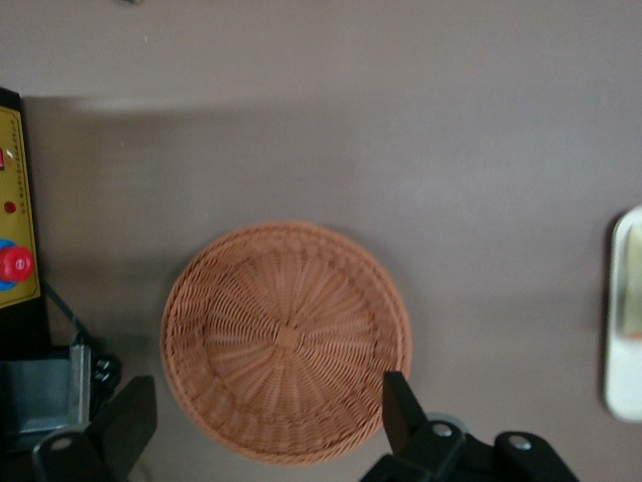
Of point <226, 404> and point <408, 452>, which lies nearer to the camera? Reply in plain English. Answer: Looks like point <408, 452>.
i need the depth for point <551, 143>
Reply in plain English. Answer: It's about 46.7 cm away.
Find the distance between point <566, 289> and the camera. Reply in plain English. Answer: I'd estimate 48.2 cm.
Estimate depth: point <197, 236>. Reply in plain English. Answer: 49.8 cm, roughly.
